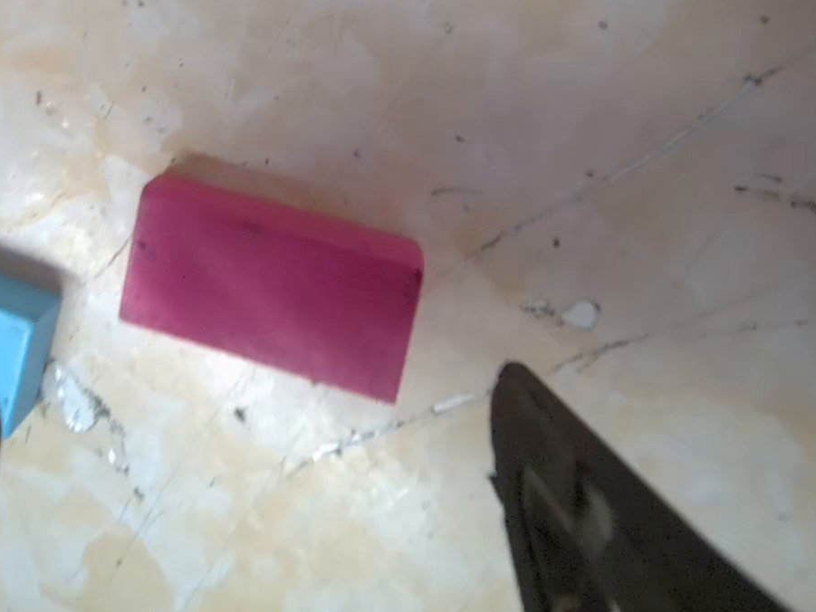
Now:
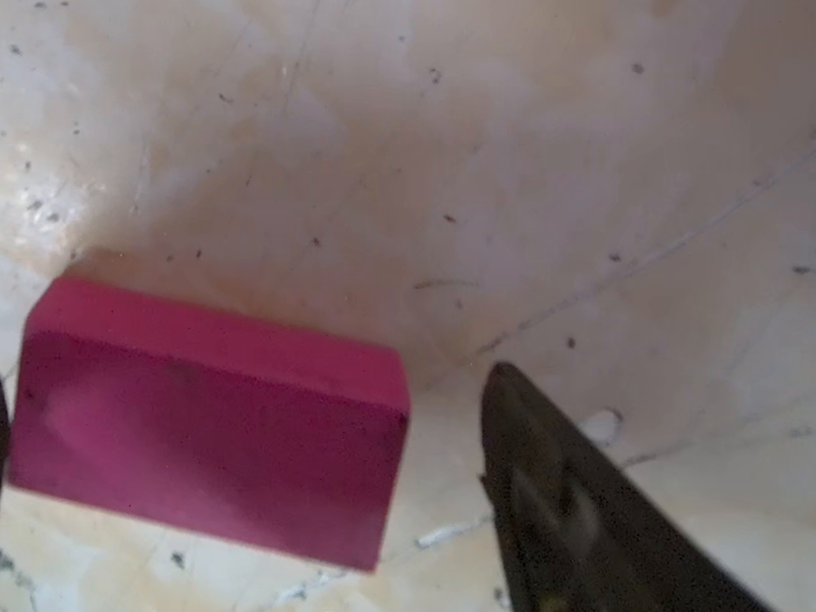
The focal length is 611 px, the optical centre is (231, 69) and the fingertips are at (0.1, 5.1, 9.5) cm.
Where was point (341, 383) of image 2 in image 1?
[373, 248]
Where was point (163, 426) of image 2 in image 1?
[240, 274]
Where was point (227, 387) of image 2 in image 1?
[286, 246]
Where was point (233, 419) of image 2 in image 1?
[290, 272]
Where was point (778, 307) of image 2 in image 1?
[724, 219]
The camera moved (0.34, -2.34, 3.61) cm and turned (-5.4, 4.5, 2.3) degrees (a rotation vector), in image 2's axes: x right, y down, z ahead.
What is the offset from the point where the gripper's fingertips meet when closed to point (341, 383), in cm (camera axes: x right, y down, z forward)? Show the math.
In image 1: (373, 248)
Lens distortion: small
With the camera's turn undone = (373, 248) rotated by (5.4, -4.5, -2.3) degrees = (326, 180)
Shift in y = 180 - 383 = -203 px
Pixels from centre = 180 - 69 = 111 px
Depth = (focal length * move down - pixels from centre * move ahead) / shift = (611 * (-2.34) - 111 * 3.61) / (-203) = (-1429.74 - 400.71) / (-203) = -1830.45 / (-203) = 9.0 cm
Right of the camera: about 1.6 cm
Down from the camera: about 4.3 cm
From the fingertips = (right, down, depth) - fingertips = (1.6, 4.3, 9.0) - (0.1, 5.1, 9.5) = (1.5, -0.8, -0.5) cm
Would closing now pinch that exact spot? yes
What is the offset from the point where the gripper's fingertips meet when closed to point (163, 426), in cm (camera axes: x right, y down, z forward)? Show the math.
In image 1: (240, 274)
Lens distortion: small
With the camera's turn undone = (240, 274) rotated by (5.4, -4.5, -2.3) degrees = (199, 212)
Shift in y = 212 - 426 = -214 px
Pixels from centre = 212 - 69 = 143 px
Depth = (focal length * move down - pixels from centre * move ahead) / shift = (611 * (-2.34) - 143 * 3.61) / (-214) = (-1429.74 - 516.23) / (-214) = -1945.97 / (-214) = 9.1 cm
Right of the camera: about -1.0 cm
Down from the camera: about 5.0 cm
From the fingertips = (right, down, depth) - fingertips = (-1.0, 5.0, 9.1) - (0.1, 5.1, 9.5) = (-1.1, -0.1, -0.4) cm
Would closing now pinch that exact spot? yes
